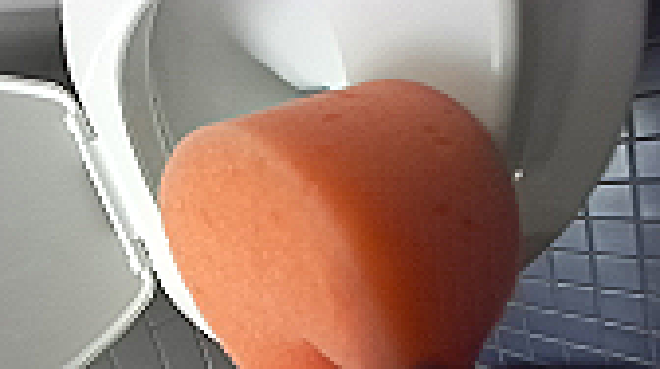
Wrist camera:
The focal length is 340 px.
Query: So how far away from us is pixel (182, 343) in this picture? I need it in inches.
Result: It's roughly 30.3 in from the lens.
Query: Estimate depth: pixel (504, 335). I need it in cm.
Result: 60.2 cm, roughly.
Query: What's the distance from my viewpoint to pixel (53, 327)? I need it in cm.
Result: Somewhere near 38.2 cm.
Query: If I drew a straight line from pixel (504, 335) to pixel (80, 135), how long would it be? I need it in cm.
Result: 72.3 cm
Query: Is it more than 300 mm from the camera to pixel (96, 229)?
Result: yes
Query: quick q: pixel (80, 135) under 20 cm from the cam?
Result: no
